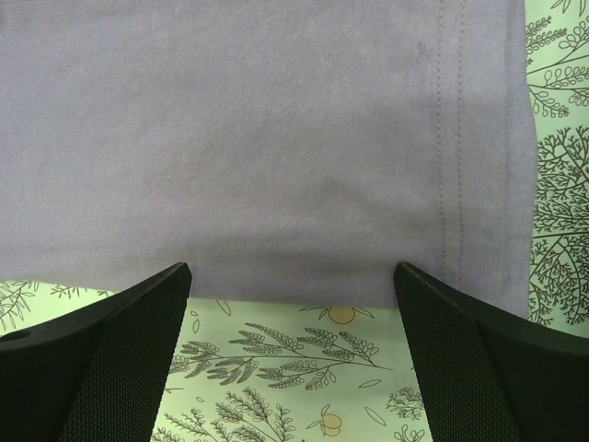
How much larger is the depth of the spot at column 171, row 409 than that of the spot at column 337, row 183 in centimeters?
Seen from the camera, the spot at column 171, row 409 lies further off than the spot at column 337, row 183 by about 4.5 centimetres.
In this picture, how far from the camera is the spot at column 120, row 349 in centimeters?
The spot at column 120, row 349 is at a depth of 9.1 centimetres.
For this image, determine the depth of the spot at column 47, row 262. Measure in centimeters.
The scene depth at the spot at column 47, row 262 is 17.9 centimetres.
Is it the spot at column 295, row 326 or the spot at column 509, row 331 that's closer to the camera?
Of the spot at column 295, row 326 and the spot at column 509, row 331, nearest the camera position is the spot at column 509, row 331.
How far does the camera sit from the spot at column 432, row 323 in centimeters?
Measured from the camera, the spot at column 432, row 323 is 11.0 centimetres away.
